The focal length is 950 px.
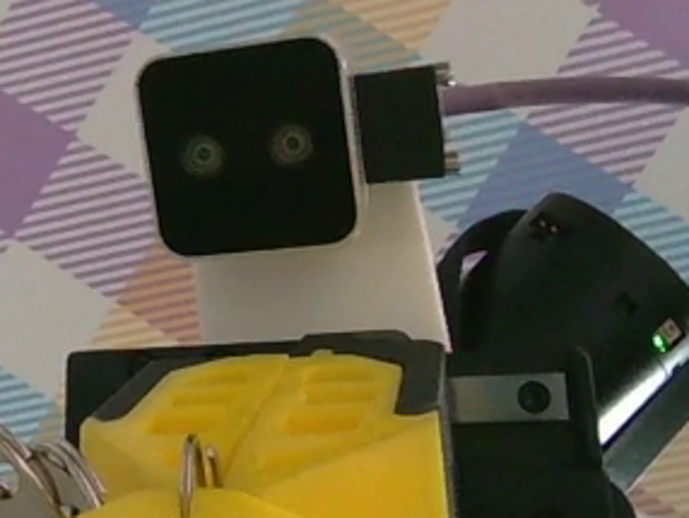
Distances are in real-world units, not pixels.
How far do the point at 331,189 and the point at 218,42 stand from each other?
494 mm

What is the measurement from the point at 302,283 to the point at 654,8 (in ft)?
1.836

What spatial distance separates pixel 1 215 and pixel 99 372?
1.699 feet

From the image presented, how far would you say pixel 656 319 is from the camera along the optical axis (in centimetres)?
25.4

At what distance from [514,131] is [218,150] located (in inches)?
20.51

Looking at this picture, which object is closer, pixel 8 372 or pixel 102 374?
pixel 102 374

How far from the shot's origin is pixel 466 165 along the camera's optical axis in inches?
26.94

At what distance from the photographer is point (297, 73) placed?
0.183 metres

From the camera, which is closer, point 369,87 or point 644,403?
point 369,87

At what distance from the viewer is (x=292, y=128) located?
186mm

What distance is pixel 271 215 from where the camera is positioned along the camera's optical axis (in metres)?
0.189

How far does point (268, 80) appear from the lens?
184mm

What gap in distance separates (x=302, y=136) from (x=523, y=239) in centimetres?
10.1

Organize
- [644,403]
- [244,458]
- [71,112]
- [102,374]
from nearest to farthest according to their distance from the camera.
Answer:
1. [244,458]
2. [102,374]
3. [644,403]
4. [71,112]

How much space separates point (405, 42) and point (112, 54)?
0.207m

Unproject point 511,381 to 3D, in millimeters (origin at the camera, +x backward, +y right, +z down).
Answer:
(-194, 32, 23)

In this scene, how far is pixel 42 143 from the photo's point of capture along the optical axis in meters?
0.654

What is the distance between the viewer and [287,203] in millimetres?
188

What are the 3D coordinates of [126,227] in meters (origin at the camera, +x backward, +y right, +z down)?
(-0.669, -0.157, -0.022)

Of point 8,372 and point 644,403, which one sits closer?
point 644,403

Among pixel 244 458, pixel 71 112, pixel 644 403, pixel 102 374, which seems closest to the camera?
pixel 244 458

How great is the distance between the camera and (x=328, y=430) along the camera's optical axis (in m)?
0.126

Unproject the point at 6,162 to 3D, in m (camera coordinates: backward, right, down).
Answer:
(-0.654, -0.243, -0.069)
